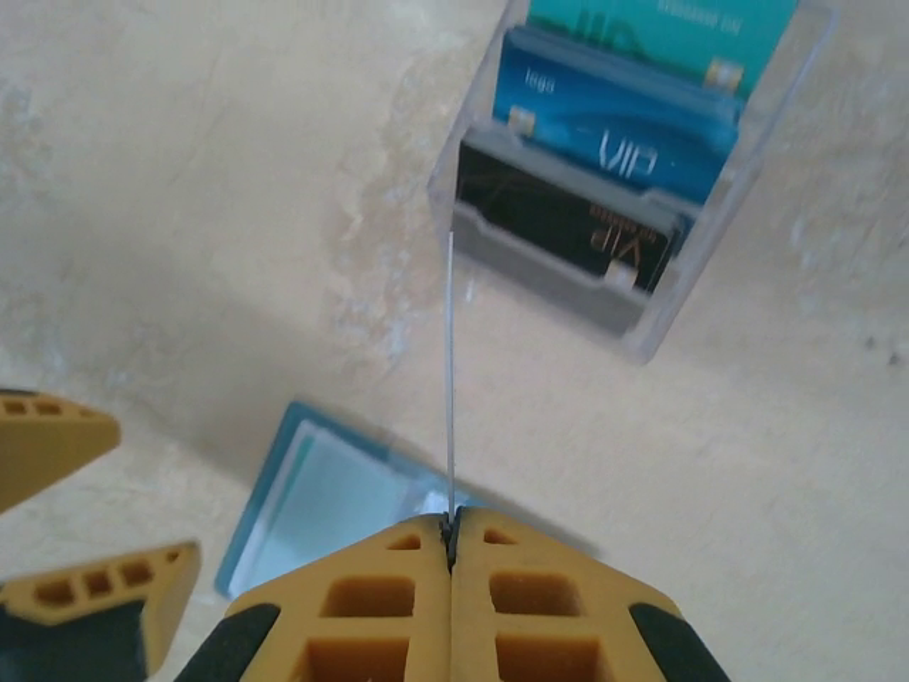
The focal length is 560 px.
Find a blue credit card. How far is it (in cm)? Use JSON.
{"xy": [629, 121], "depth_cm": 19.2}
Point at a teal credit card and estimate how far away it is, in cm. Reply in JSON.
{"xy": [720, 43], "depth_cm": 17.8}
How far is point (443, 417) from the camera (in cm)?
25.7
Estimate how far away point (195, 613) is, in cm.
28.7
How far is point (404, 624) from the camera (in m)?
0.060
